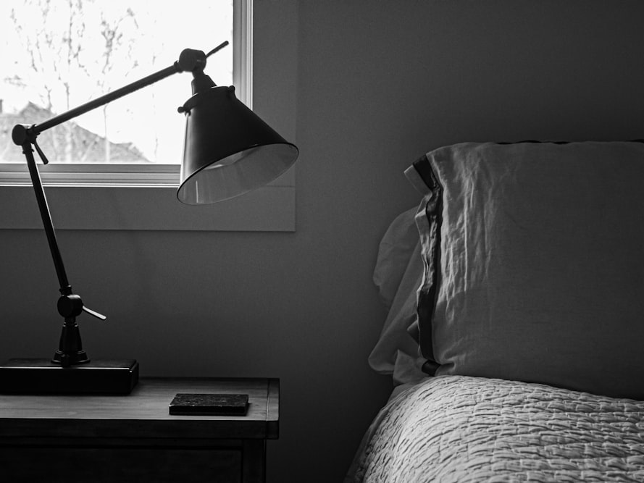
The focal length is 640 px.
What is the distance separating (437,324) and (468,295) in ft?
0.29

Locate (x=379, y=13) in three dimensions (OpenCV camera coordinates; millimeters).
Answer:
(138, -549, 1534)

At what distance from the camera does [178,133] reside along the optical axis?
1.64 m

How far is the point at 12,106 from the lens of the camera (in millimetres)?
1633

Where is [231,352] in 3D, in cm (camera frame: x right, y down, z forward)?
(-22, 27, 155)

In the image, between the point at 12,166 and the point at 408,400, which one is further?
the point at 12,166

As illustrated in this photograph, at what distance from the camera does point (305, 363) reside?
1555 millimetres

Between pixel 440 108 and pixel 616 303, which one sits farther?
pixel 440 108

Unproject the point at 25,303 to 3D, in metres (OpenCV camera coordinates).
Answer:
(-0.72, 0.15, 1.55)

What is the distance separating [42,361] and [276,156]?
0.65 meters

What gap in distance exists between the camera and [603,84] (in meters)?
1.56

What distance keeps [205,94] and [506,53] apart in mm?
838

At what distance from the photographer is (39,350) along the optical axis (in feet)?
5.09

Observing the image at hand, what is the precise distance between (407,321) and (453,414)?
0.48m

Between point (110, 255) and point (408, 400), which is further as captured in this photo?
point (110, 255)

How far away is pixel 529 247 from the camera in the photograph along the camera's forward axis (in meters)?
1.12

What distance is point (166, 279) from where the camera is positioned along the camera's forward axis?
155 centimetres

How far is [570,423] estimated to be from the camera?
0.85 meters

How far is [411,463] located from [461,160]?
641 millimetres

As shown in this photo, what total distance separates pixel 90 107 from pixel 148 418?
0.58 metres

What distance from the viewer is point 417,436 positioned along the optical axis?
0.93m
